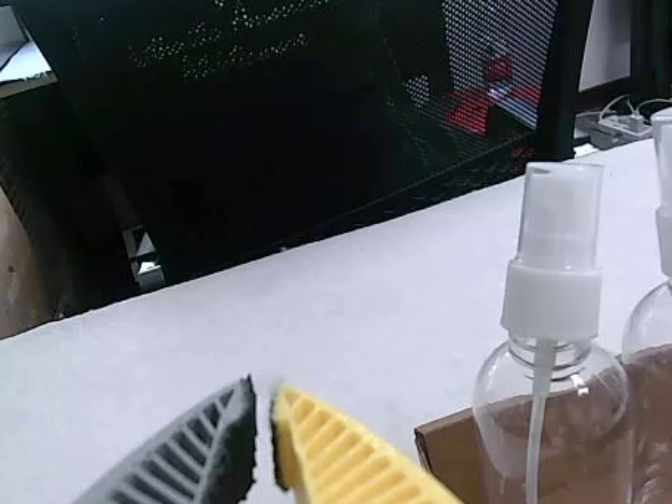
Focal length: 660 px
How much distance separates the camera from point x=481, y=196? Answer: Estimated at 47.8 cm.
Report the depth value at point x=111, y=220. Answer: I'd estimate 174.2 cm.
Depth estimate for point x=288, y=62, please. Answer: Roughly 58.8 cm.
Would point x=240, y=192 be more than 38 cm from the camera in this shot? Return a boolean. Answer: true
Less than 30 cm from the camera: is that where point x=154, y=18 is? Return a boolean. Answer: false
